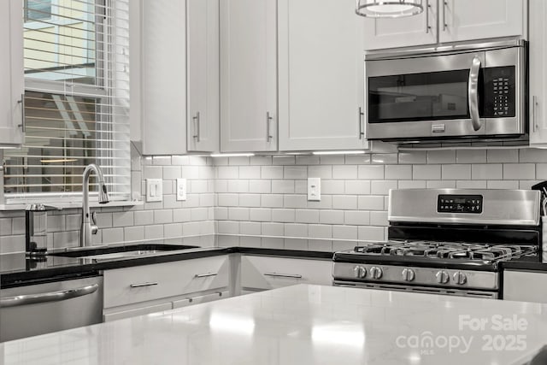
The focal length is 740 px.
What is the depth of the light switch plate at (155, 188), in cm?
418.8
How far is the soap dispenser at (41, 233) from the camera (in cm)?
324.8
